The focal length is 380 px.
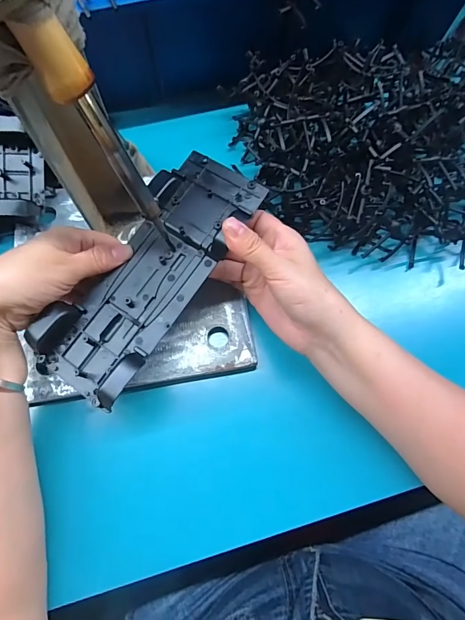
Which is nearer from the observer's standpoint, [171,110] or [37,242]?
[37,242]

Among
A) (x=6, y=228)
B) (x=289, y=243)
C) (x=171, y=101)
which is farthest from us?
(x=171, y=101)

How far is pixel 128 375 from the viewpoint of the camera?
0.239 metres

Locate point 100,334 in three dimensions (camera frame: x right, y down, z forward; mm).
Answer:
(-93, 17, 269)

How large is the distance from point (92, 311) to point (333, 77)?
1.060ft

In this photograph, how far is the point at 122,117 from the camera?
39.0 centimetres

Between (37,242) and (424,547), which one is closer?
(37,242)

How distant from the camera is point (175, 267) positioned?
0.909 feet

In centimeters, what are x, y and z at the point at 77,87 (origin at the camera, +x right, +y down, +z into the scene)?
(-7.2, -10.4, 17.7)

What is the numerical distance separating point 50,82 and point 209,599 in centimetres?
47.7

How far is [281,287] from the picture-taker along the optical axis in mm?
249

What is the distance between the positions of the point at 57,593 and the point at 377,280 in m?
0.346

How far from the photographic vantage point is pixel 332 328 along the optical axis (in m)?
0.252

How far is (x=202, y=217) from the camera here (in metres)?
0.281

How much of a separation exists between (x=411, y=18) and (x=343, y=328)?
0.322 metres

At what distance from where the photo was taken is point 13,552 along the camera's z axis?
0.733 ft

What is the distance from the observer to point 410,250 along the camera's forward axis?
347 millimetres

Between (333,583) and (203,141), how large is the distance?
1.465 ft

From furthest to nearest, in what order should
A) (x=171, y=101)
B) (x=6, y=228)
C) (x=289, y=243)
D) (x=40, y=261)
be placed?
(x=171, y=101) → (x=6, y=228) → (x=289, y=243) → (x=40, y=261)

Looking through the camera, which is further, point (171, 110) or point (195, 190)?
point (171, 110)

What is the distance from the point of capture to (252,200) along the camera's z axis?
10.97 inches

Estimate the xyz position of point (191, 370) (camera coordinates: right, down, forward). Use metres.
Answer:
(-0.033, 0.048, 0.304)

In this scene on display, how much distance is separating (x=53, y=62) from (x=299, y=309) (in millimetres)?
184
